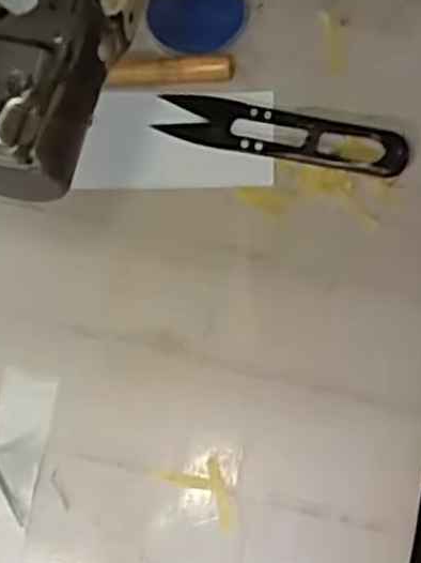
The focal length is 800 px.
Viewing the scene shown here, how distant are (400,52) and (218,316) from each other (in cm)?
16.0

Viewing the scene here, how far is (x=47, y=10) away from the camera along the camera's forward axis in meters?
0.24

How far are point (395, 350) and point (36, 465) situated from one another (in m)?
0.16

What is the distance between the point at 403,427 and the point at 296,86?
0.553ft

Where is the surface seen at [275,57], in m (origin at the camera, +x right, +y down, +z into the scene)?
(0.032, -0.110, 0.392)

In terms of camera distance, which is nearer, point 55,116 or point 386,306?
point 55,116

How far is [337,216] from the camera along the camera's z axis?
37.0 centimetres

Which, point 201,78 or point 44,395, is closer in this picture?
point 44,395

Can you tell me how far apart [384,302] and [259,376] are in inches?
2.61

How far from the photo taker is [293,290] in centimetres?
36.2

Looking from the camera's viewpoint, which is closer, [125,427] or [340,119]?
[125,427]

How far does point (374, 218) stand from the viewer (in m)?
0.37

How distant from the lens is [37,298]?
1.193ft

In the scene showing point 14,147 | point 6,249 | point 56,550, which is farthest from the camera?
point 6,249

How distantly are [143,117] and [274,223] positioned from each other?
82 mm

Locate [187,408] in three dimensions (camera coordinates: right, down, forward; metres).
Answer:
(-0.010, 0.055, 0.349)

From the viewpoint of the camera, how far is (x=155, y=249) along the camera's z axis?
368mm

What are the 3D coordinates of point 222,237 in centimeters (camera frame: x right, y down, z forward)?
(0.6, -2.0, 36.7)

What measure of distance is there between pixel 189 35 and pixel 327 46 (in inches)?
2.68

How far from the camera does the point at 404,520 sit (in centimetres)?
32.8

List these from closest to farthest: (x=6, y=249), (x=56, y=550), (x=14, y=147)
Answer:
(x=14, y=147)
(x=56, y=550)
(x=6, y=249)

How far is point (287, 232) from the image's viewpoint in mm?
369

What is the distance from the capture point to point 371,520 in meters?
0.33
